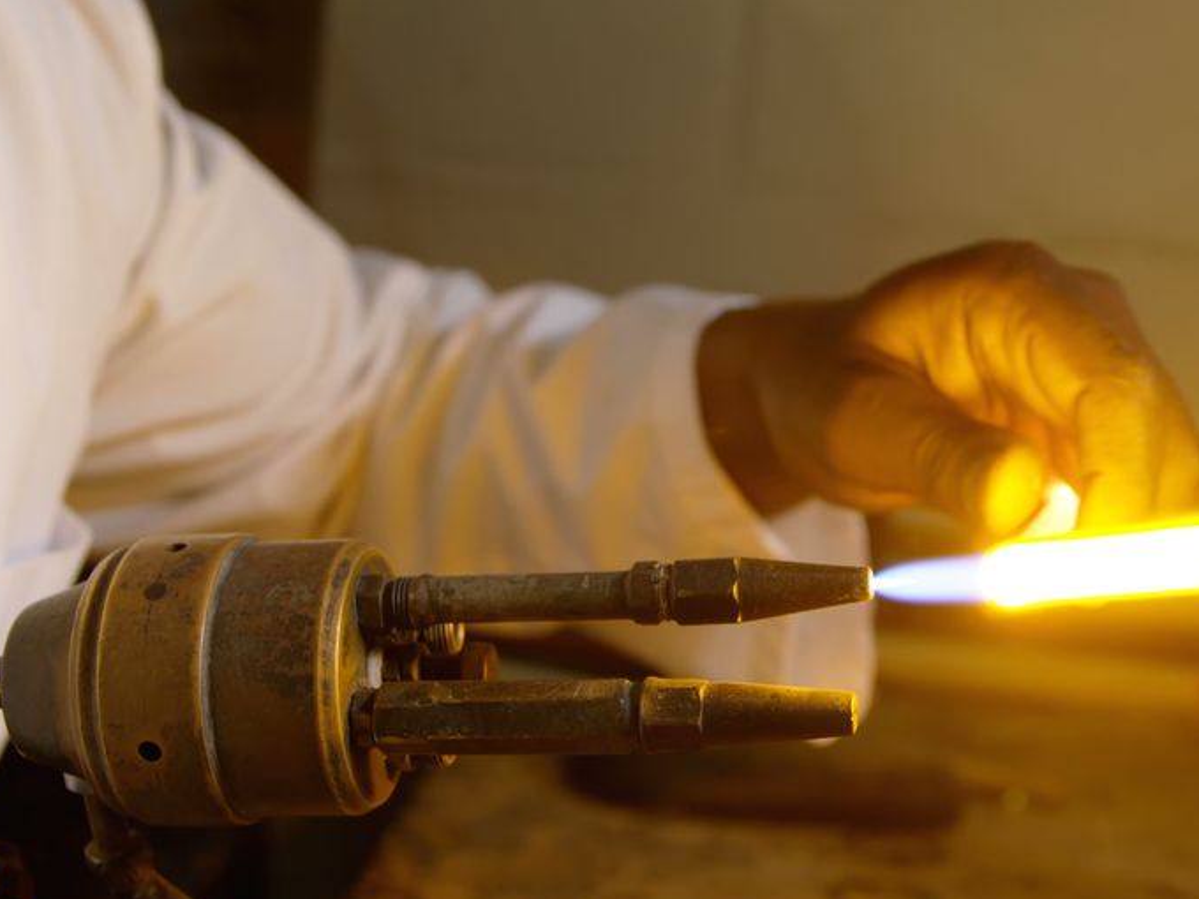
- Verify: width of the cylindrical brass canister > 4 centimeters?
= Yes
- At what distance from the camera does the cylindrical brass canister appear? I need it in centimeters.
= 49.4
